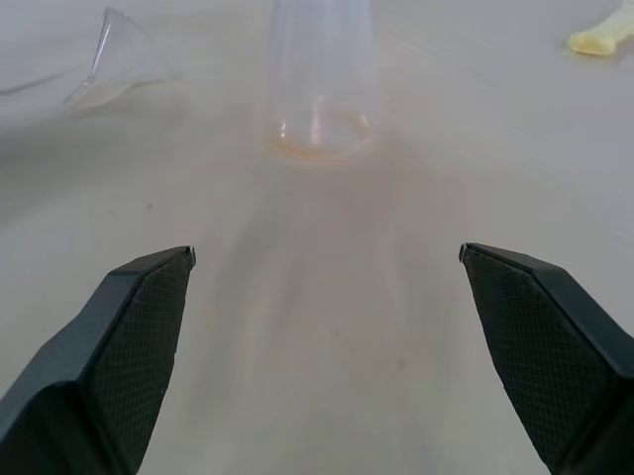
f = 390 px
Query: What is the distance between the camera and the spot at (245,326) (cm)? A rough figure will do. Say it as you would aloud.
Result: Seventeen centimetres.
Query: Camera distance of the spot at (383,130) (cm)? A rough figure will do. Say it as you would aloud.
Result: Twenty-nine centimetres.
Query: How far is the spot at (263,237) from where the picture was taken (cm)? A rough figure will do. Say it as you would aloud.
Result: Twenty-one centimetres.
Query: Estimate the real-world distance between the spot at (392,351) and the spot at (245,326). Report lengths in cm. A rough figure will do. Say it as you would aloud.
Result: Six centimetres.
